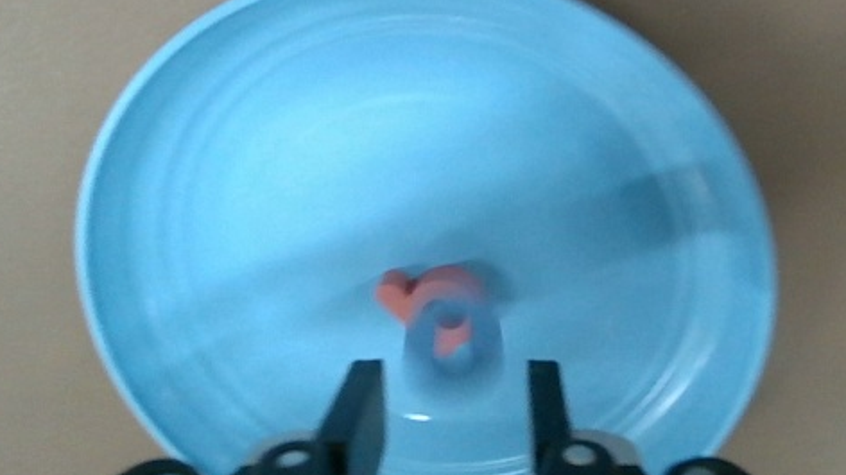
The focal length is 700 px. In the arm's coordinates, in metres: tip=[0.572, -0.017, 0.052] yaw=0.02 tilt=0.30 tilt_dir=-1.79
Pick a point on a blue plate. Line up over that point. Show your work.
Blue plate: pixel (187, 147)
Going straight down, the gripper lands at: (473, 281)
Offset right in the picture ≈ -0.081 m
Offset up in the picture ≈ 0.044 m
Picture right, in the arm's axes = (cos(yaw), sin(yaw)) = (cos(0.02), sin(0.02)) = (1.000, 0.020)
Picture up, in the arm's axes = (-sin(yaw), cos(yaw)) = (-0.020, 1.000)
Move = offset right × picture right + offset up × picture up = -0.081 × (1.000, 0.020) + 0.044 × (-0.020, 1.000) = (-0.082, 0.042) m
Target = tip + move = (0.572, -0.017) + (-0.082, 0.042) = (0.490, 0.025) m
Distance to move = √((-0.082)² + 0.042²) = 0.092 m
Lined up to begin with (within 0.02 m)? 0.092 ≥ 0.02, so no
